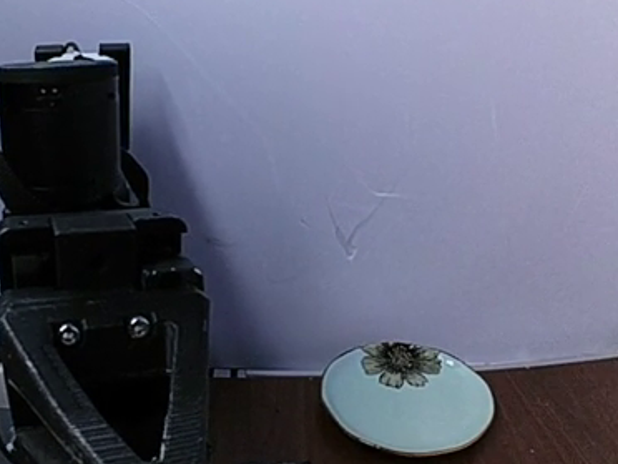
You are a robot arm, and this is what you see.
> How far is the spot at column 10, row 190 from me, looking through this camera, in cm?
roughly 20.1 cm
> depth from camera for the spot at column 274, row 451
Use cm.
roughly 54.9 cm
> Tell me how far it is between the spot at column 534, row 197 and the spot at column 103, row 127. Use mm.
roughly 607 mm
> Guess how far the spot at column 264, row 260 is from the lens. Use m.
roughly 0.684 m
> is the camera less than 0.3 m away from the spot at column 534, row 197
no
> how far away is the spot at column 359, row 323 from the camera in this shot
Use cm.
roughly 73.2 cm
